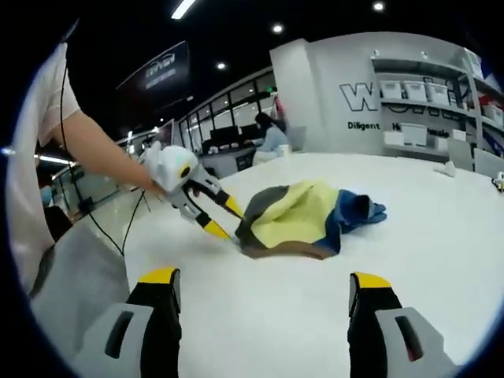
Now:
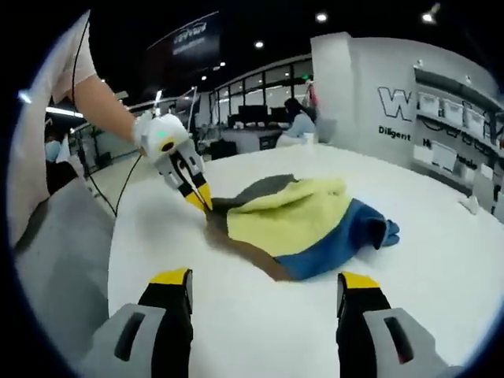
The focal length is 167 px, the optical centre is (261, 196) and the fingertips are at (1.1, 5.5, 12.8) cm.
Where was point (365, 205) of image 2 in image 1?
[351, 192]
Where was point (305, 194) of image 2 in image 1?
[302, 193]
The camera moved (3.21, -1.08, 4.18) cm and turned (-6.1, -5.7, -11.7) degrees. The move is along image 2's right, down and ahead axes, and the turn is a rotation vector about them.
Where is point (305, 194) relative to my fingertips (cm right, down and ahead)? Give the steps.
Same point in image 1: (302, 193)
Lens distortion: too large to triangulate
Depth ~ 30.6 cm
Right of the camera ~ 8.4 cm
Down from the camera ~ -0.5 cm
From the fingertips = (right, down, depth) - fingertips = (8.4, -0.5, 30.6) - (1.1, 5.5, 12.8) = (7.3, -6.0, 17.8) cm
Between the fingers? no
